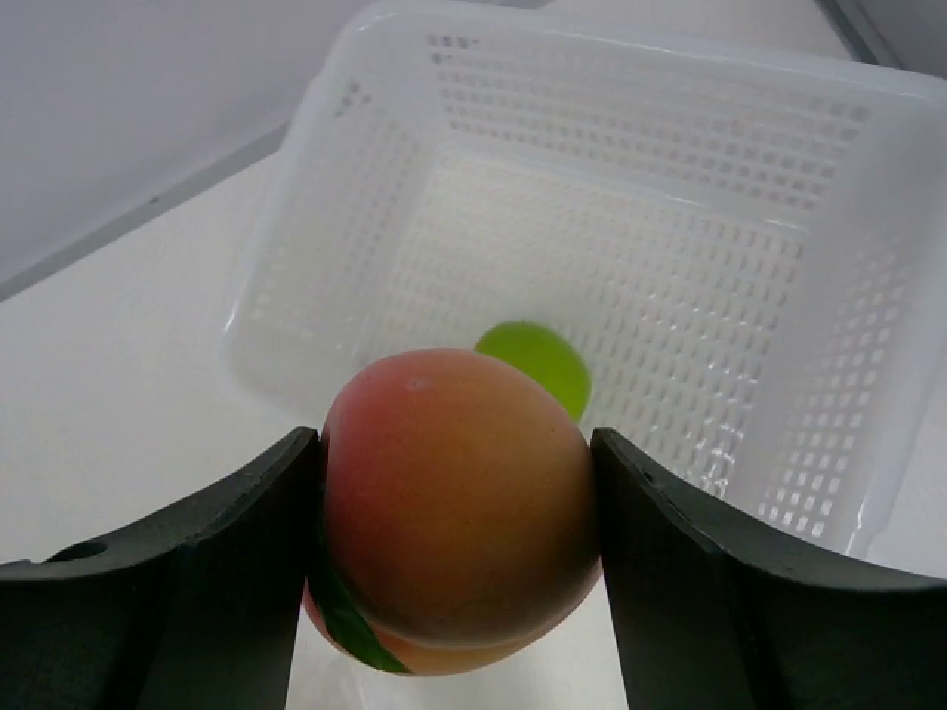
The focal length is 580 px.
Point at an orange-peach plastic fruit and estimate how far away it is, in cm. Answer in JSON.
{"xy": [443, 488], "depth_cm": 11.1}
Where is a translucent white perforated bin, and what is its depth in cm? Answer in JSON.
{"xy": [829, 443], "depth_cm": 27.4}
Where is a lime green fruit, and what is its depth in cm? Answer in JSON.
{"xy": [540, 363], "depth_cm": 31.7}
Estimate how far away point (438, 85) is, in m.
0.384
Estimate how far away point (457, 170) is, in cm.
42.3
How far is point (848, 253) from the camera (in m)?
0.312
